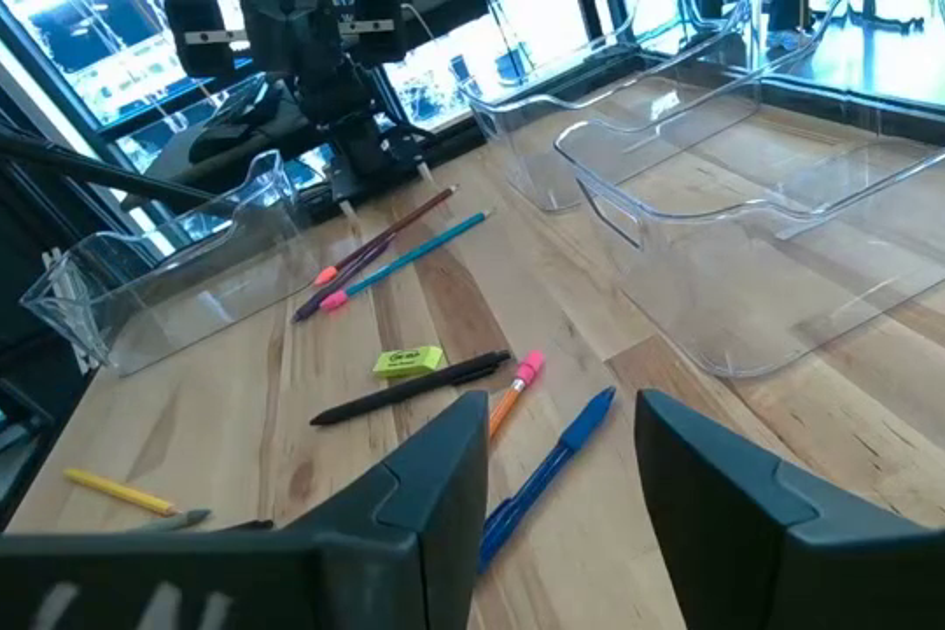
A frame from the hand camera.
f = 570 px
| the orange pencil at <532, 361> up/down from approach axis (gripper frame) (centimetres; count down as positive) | 9 |
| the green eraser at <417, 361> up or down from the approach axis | down |
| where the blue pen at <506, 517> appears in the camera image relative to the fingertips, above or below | below |
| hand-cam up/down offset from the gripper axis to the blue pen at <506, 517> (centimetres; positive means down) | 13 |
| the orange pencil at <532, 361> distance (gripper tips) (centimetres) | 24 |
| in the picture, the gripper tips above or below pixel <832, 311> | below |
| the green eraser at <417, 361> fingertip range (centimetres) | 30 |
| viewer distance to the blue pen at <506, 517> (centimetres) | 27 |
